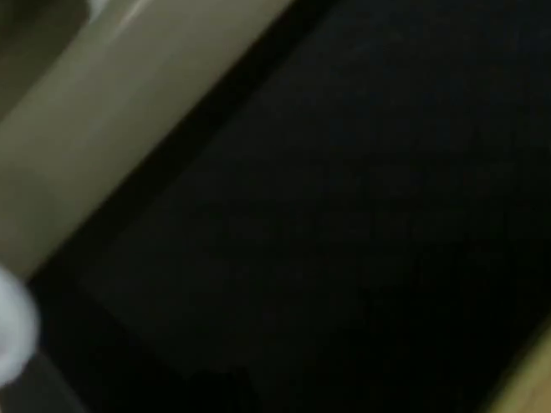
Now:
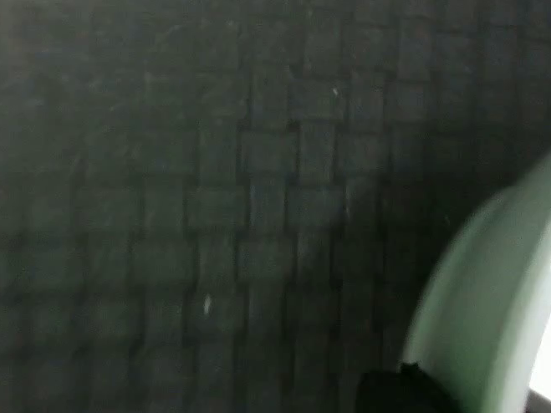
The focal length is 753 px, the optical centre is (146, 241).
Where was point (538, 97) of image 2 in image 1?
out of view
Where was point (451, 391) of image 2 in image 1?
on the gripper
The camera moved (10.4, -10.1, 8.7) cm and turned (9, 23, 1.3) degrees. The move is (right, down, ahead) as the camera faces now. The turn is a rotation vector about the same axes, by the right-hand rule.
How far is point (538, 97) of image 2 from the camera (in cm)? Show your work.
In image 1: out of view, so can't triangulate
Depth: about 15.7 cm
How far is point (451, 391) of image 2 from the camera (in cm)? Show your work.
In image 1: it moves with the camera, so can't triangulate
Depth: about 10.4 cm
